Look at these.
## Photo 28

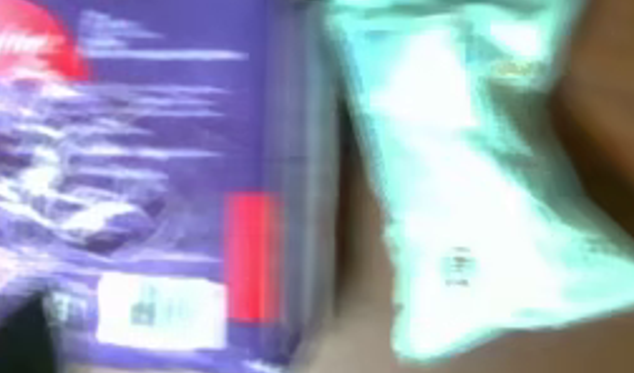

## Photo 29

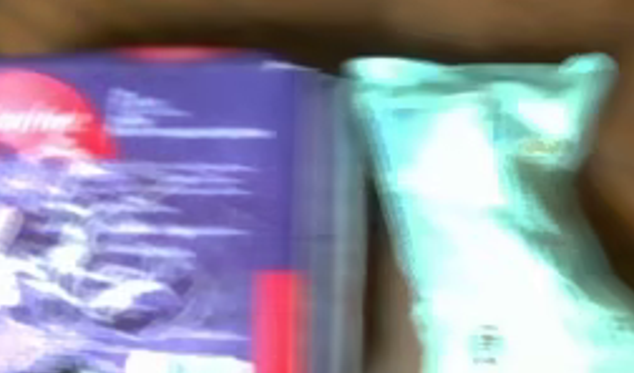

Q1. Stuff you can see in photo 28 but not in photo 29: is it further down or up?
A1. Down

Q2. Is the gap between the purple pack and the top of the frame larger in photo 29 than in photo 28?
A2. Yes

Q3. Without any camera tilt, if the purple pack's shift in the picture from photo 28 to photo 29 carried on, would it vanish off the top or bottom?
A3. Bottom

